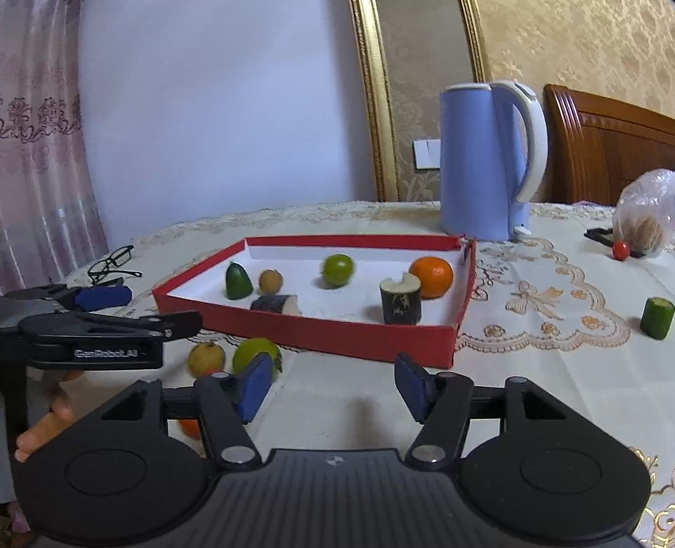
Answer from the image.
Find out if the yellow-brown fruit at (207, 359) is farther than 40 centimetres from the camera no
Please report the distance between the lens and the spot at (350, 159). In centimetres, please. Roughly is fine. The estimated depth of the spot at (350, 159) from the camera is 104 centimetres.
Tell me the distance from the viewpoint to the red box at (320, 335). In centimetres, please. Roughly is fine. The red box at (320, 335) has a depth from the camera of 23 centimetres.
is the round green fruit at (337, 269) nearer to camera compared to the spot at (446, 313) no
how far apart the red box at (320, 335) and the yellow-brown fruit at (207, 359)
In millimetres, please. The yellow-brown fruit at (207, 359) lies at a distance from the red box at (320, 335) of about 87 millimetres.
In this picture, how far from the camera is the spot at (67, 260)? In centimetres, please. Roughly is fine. The spot at (67, 260) sits 104 centimetres from the camera.
